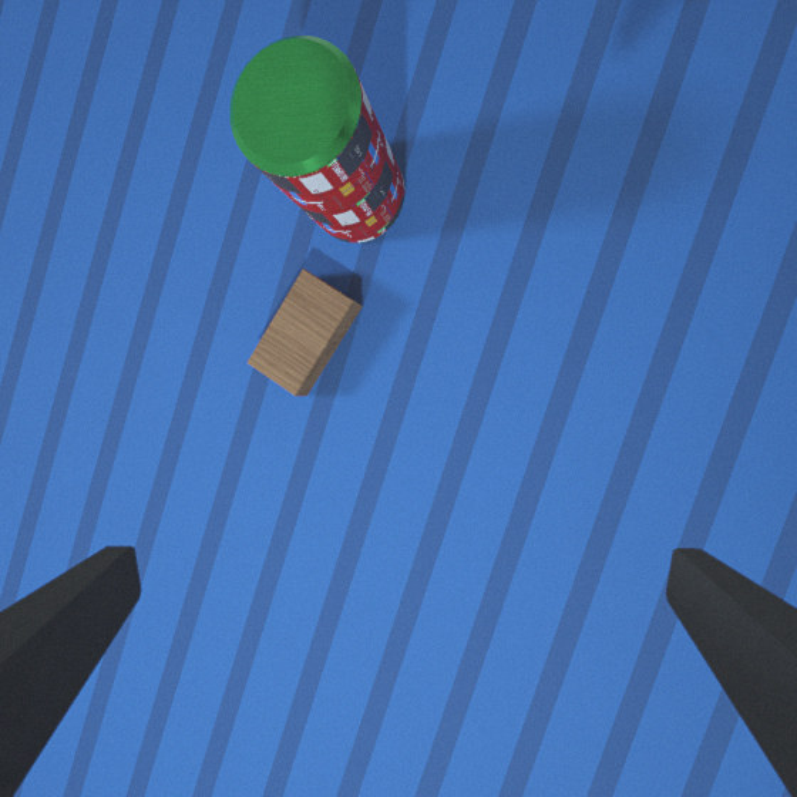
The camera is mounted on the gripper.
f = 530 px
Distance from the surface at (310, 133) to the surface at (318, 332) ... 13.1 cm
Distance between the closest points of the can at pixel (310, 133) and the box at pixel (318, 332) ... 2.9 cm
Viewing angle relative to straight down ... 11 deg
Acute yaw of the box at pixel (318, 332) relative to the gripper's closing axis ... 57 deg
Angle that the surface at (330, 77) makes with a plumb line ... 90 deg
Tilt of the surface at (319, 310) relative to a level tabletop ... 0 deg
